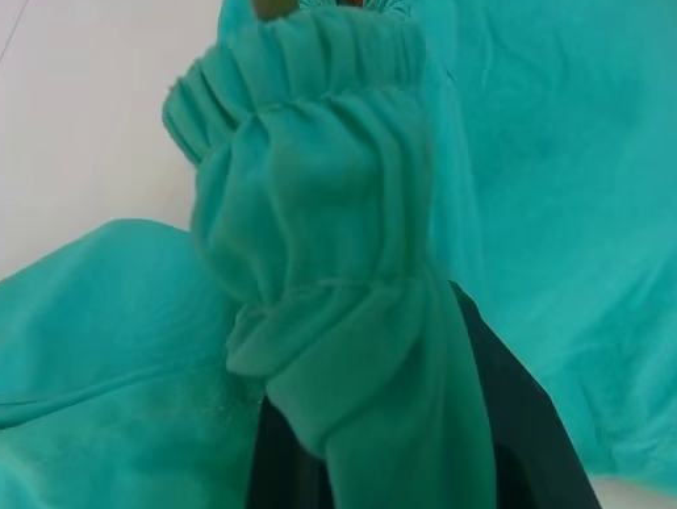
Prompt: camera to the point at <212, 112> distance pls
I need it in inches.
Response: 2.6 inches

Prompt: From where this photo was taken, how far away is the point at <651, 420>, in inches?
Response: 6.0 inches

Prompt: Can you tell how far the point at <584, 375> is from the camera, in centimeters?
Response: 15.3 centimeters

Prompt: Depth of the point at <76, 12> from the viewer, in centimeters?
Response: 27.4 centimeters

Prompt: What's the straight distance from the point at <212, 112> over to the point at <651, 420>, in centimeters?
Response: 15.7 centimeters

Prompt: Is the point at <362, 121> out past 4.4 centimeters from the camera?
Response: yes

